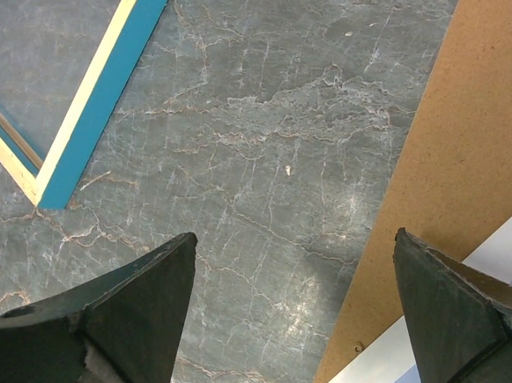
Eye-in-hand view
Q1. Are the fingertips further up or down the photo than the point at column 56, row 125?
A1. In the photo, the fingertips appear further down.

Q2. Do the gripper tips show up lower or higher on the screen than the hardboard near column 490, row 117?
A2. In the picture, the gripper tips appear lower than the hardboard near column 490, row 117.

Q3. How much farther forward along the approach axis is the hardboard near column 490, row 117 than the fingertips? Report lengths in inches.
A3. 1.6 in in the pointing direction.

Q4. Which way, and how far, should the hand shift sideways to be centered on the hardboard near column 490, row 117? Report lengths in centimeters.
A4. 7.9 cm right, approximately.

